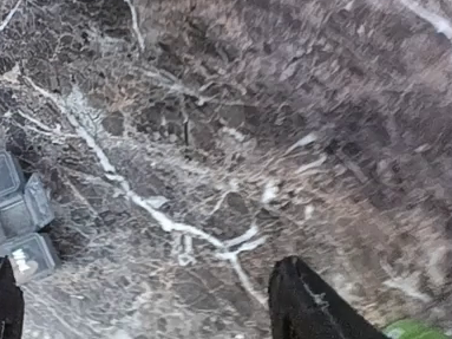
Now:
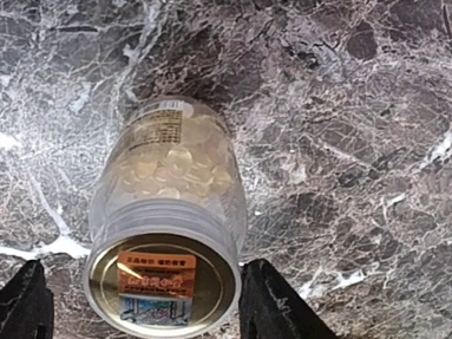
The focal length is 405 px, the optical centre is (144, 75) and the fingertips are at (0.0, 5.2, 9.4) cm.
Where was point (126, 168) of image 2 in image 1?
out of view
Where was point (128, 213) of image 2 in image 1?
out of view
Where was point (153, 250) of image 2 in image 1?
out of view
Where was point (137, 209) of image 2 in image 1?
out of view
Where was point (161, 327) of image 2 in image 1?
out of view
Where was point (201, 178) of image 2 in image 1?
out of view
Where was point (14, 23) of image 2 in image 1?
[79, 338]
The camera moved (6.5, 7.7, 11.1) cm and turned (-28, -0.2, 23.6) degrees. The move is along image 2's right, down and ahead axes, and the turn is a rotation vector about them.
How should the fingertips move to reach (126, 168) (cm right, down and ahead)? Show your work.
In image 1: out of view, so can't triangulate
Depth by eye ≈ 12.0 cm
Right of the camera = (x − centre x) × depth ÷ focal length = (126 − 144) × 12.0 ÷ 405 = -0.5 cm
Down from the camera = (y − centre y) × depth ÷ focal length = (168 − 75) × 12.0 ÷ 405 = 2.8 cm
Offset = (right, down, depth) − fingertips = (-0.5, 2.8, 12.0) − (0.0, 5.2, 9.4) = (-0.5, -2.4, 2.6) cm
Between the fingers? no
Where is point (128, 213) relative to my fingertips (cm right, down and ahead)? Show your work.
In image 1: out of view, so can't triangulate
Depth by eye ≈ 9.6 cm
Right of the camera = (x − centre x) × depth ÷ focal length = (128 − 144) × 9.6 ÷ 405 = -0.4 cm
Down from the camera = (y − centre y) × depth ÷ focal length = (213 − 75) × 9.6 ÷ 405 = 3.3 cm
Offset = (right, down, depth) − fingertips = (-0.4, 3.3, 9.6) − (0.0, 5.2, 9.4) = (-0.4, -1.9, 0.2) cm
Between the fingers? maybe
